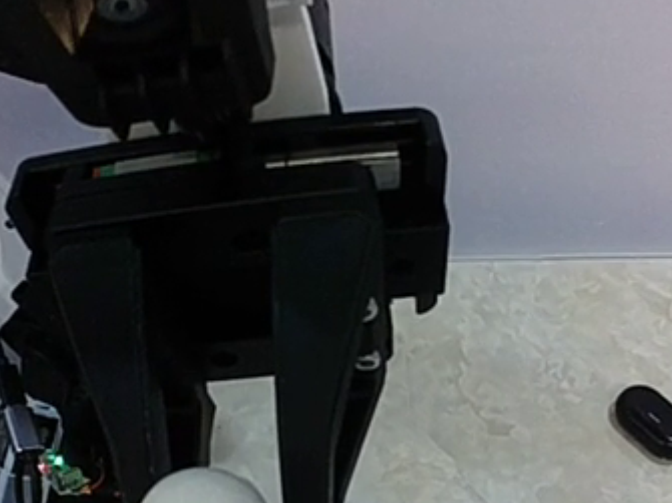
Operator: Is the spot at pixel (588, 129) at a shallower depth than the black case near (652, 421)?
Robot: no
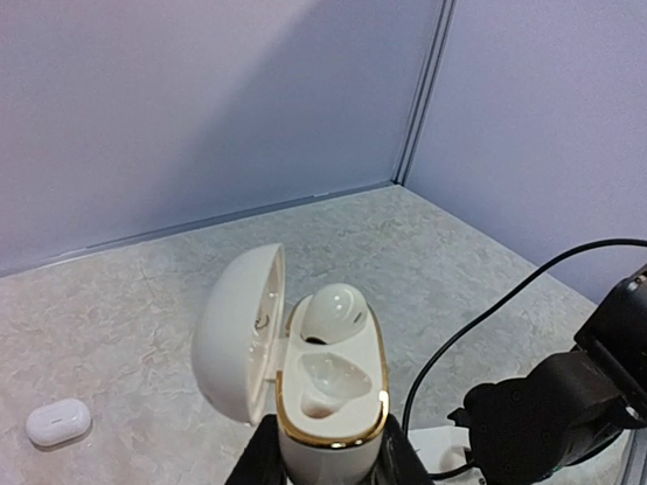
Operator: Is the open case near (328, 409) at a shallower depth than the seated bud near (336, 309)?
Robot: yes
